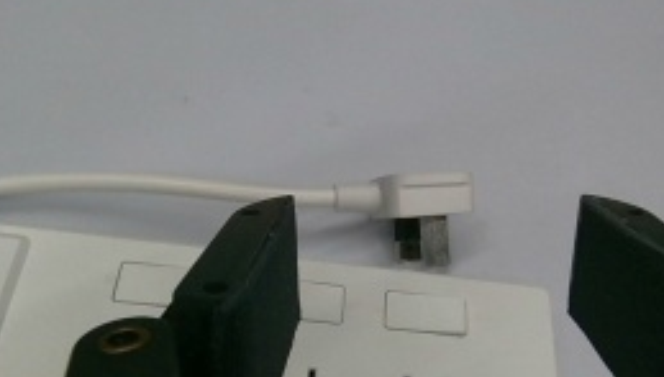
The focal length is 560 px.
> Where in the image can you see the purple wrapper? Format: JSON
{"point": null}
> Point to the small white plug, then give the depth in millimetres. Format: JSON
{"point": [429, 198], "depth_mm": 205}
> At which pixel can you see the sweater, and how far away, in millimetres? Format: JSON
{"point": null, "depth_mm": null}
